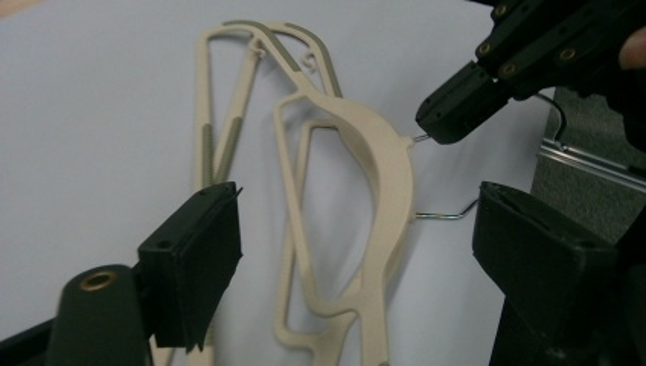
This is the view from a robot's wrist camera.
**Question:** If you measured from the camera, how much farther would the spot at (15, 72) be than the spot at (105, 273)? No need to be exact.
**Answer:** 21cm

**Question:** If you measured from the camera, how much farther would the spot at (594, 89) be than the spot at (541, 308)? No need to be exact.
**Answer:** 6cm

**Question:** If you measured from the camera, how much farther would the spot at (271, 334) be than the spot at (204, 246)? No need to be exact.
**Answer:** 8cm

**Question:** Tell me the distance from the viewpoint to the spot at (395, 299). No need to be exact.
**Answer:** 17cm

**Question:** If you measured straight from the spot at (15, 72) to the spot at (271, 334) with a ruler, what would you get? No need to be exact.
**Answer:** 31cm

